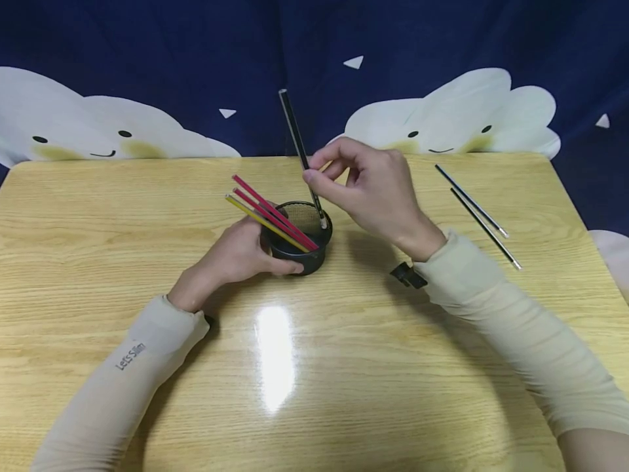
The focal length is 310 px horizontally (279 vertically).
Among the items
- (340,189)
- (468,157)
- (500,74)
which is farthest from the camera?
(468,157)

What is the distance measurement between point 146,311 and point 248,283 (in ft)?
0.506

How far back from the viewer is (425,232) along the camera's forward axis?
0.296 m

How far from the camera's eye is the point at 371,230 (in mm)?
298

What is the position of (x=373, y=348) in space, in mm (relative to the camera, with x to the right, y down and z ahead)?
(80, 170, 428)

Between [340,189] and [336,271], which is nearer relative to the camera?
[340,189]

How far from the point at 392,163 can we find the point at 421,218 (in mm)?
65

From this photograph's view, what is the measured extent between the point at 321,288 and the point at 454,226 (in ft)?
0.817

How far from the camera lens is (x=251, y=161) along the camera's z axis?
1.907 ft

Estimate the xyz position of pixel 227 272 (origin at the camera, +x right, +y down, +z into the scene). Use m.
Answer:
(-0.104, 0.048, 0.374)

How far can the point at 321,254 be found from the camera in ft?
1.569

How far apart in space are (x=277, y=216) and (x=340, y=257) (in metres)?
0.136

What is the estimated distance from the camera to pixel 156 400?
38.9 cm

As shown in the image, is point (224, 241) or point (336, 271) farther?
point (336, 271)

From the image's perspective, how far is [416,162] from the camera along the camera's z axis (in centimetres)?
58.6

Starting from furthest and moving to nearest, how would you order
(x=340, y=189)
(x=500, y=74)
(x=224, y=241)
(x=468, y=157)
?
(x=468, y=157)
(x=500, y=74)
(x=224, y=241)
(x=340, y=189)

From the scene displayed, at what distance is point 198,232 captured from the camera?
1.664 feet

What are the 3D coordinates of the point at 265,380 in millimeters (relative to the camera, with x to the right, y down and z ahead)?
(-63, 207, 405)

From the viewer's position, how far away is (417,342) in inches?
17.07

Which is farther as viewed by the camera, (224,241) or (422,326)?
(422,326)

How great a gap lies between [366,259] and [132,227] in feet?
1.245

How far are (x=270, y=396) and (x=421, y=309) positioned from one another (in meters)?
0.243

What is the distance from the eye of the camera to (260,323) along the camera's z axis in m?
0.438
